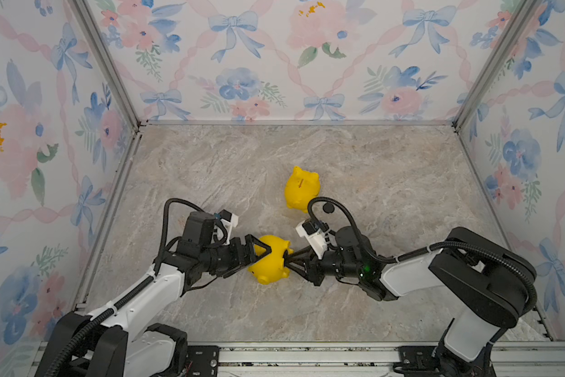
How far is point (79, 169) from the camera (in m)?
0.925
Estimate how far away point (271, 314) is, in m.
0.829
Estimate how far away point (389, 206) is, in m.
1.022
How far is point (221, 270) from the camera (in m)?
0.762
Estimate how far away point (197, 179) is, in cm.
107.9
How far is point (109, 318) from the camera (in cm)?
46.2
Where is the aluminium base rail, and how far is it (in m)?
(292, 371), 0.752 m
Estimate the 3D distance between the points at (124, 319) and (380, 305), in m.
0.613
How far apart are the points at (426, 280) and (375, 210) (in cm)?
43.3
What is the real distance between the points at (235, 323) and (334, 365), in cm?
24.6
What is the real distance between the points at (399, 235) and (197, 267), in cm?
58.5
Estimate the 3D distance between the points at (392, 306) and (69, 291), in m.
0.850
